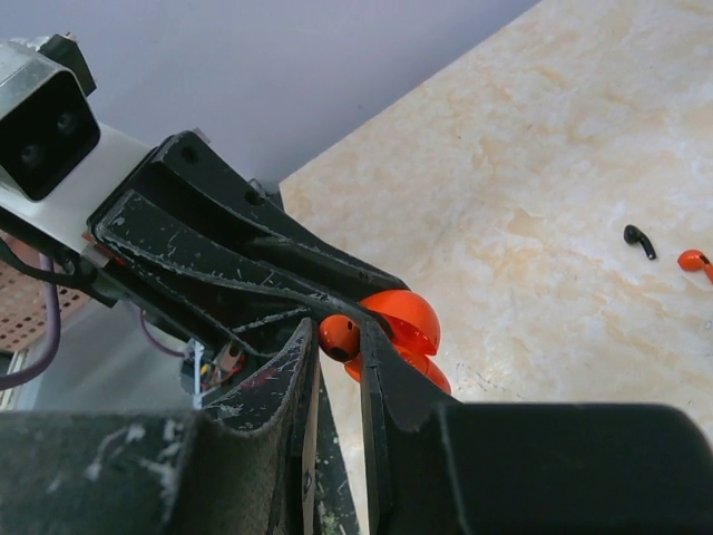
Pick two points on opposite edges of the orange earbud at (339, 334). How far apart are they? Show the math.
Actual size: about 1.5 cm
Edge pixels: (339, 314), (339, 361)
Size in the image = 361 - 314 = 47 px
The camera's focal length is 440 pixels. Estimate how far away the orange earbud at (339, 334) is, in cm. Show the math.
Depth = focal length * actual size / size in the image = 440 * 1.5 / 47 = 14.0 cm
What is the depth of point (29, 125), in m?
0.150
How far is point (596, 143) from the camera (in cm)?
42.3
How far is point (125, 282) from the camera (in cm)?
19.1
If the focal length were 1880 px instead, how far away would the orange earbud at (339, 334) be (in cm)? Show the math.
Depth = focal length * actual size / size in the image = 1880 * 1.5 / 47 = 60.0 cm
